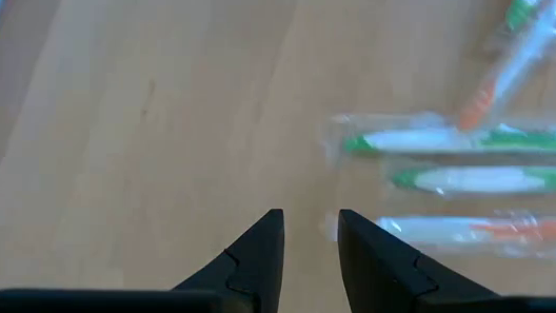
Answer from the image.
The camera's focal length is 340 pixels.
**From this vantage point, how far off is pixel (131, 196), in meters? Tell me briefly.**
In camera coordinates, pixel (131, 196) has a depth of 0.187 m.

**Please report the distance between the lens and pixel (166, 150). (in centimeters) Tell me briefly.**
Looking through the camera, pixel (166, 150) is about 19.0 cm away.

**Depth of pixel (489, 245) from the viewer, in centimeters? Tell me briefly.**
Pixel (489, 245) has a depth from the camera of 16.5 cm.

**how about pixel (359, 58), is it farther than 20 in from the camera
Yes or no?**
No.

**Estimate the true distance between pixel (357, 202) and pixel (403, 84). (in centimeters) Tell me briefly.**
From pixel (357, 202) to pixel (403, 84) it is 6.9 cm.

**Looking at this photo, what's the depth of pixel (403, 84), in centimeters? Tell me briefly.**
From the lens, pixel (403, 84) is about 18.5 cm away.

